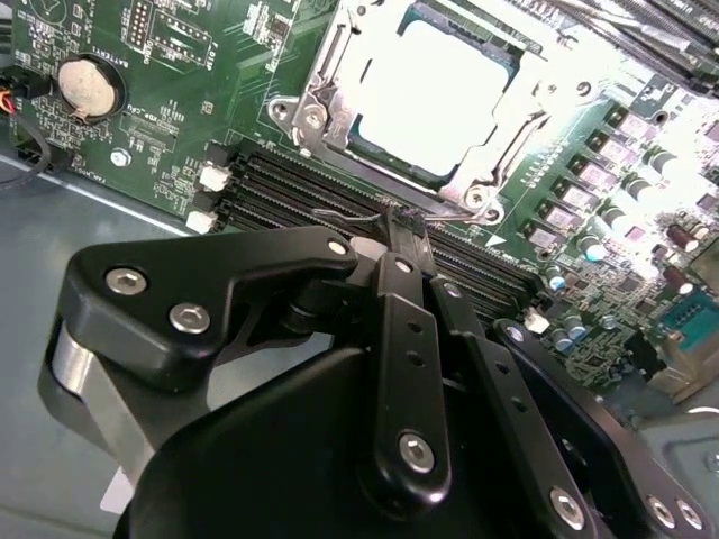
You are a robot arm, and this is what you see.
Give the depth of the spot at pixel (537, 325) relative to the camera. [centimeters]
19.1 cm.

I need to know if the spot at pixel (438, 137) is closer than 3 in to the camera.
Nope.

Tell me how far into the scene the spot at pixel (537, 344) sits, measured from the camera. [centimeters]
12.1 cm.

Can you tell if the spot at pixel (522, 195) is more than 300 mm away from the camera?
Nope.

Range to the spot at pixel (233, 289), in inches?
3.4 in.

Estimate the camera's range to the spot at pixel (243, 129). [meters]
0.171 m.

